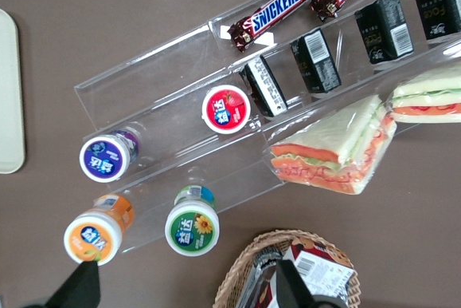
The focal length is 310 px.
1. From the camera, which is not to the right of the other, the red-lidded bottle located at (x=228, y=109) or the wrapped sandwich?
the red-lidded bottle
2. In pixel coordinates, is x of the orange-lidded bottle located at (x=93, y=238) minus x of the red-lidded bottle located at (x=228, y=109) positive or negative?
negative
3. If the goal is to get the orange-lidded bottle located at (x=93, y=238) farther from the photo's vertical midline, should I tap its right or left side?
right
4. Suppose another picture is butted against this photo's right edge. Is the wrapped sandwich nearer that shared border than the opposite edge?
yes
